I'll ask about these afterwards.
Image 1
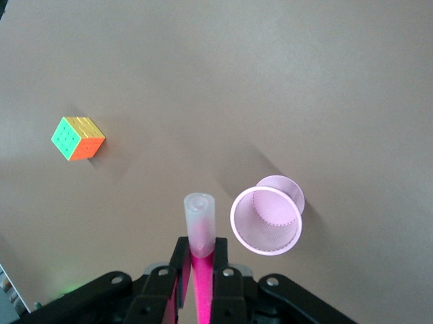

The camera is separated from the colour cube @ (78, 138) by 0.478 m.
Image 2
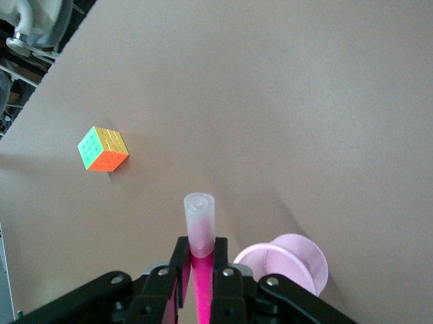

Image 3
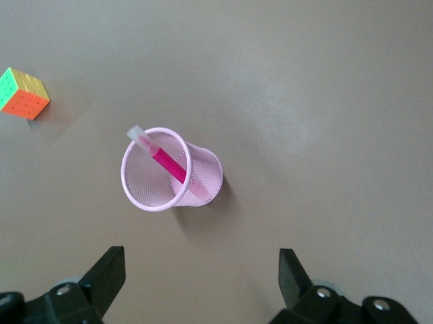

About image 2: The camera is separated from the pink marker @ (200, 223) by 0.139 m.
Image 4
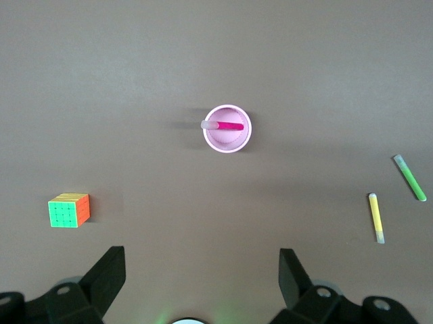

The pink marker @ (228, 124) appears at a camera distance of 0.521 m.
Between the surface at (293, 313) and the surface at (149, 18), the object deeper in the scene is the surface at (149, 18).
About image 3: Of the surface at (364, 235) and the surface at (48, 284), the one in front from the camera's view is the surface at (364, 235).
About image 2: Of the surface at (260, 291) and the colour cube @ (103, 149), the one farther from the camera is the colour cube @ (103, 149).
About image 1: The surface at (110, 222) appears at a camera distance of 0.559 m.
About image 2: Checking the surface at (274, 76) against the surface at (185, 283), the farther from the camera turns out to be the surface at (274, 76).
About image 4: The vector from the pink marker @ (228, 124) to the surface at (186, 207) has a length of 0.229 m.
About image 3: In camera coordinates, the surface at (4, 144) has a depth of 0.552 m.
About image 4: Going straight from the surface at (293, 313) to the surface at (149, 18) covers 0.595 m.
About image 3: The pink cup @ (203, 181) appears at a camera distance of 0.296 m.
